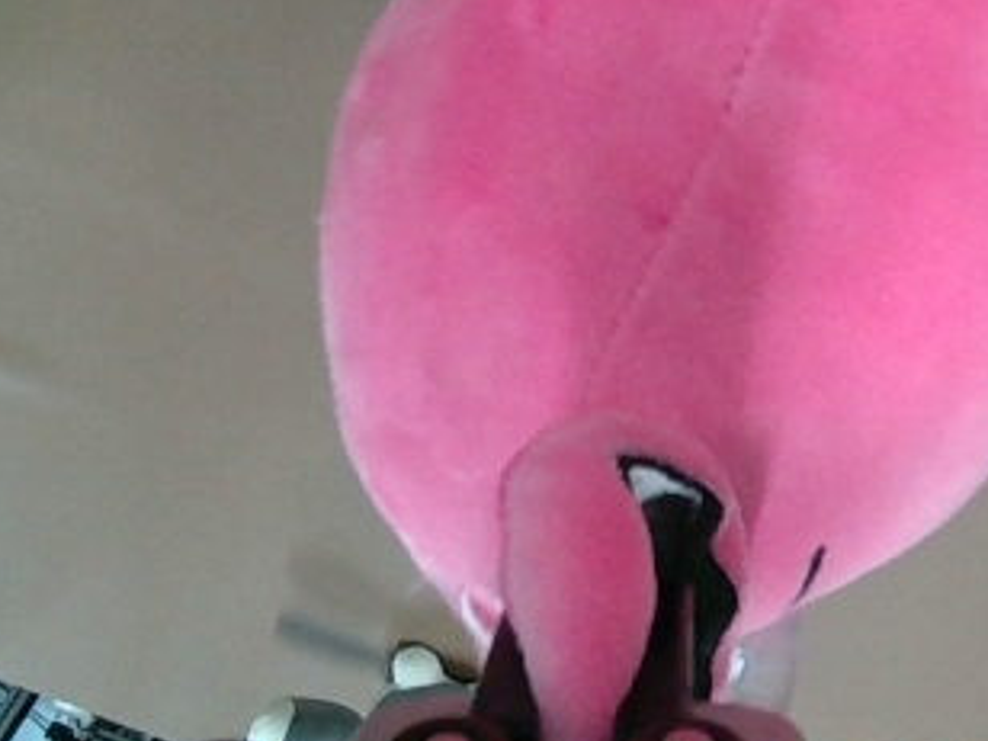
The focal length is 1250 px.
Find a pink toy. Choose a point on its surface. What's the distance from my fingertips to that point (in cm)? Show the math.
Where the fingertips would meet: pixel (598, 708), depth ≈ 16.4 cm
Pink toy: pixel (736, 145), depth ≈ 17.5 cm
Ahead = object depth - fingertip depth = 17.5 - 16.4 = 1.1 cm
Right of the fingertips ≈ 1.9 cm
Down from the fingertips ≈ -7.5 cm
Straight-line distance = √(ahead² + right² + down²) = √(1.1² + 1.9² + (-7.5)²) = 7.8 cm
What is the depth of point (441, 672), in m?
1.058
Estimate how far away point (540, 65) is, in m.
0.182
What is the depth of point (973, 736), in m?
0.948
